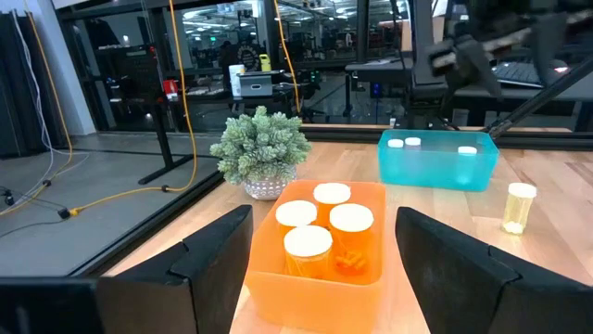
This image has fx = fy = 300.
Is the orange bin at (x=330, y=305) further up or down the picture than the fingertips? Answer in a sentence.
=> The orange bin at (x=330, y=305) is further down in the picture.
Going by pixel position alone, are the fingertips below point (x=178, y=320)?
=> No.
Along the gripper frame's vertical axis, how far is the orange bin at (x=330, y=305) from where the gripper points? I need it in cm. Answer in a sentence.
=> Nudge it 13.5 cm down.
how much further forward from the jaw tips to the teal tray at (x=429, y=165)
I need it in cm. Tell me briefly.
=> About 36.1 cm.
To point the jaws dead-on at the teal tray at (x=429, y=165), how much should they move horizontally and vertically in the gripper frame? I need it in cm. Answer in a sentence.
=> It's 19.9 cm right and 10.3 cm down in the gripper's frame.
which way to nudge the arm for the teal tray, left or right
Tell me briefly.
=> Right.
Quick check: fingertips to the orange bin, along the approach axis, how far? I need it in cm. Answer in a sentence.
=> It's 9.8 cm.
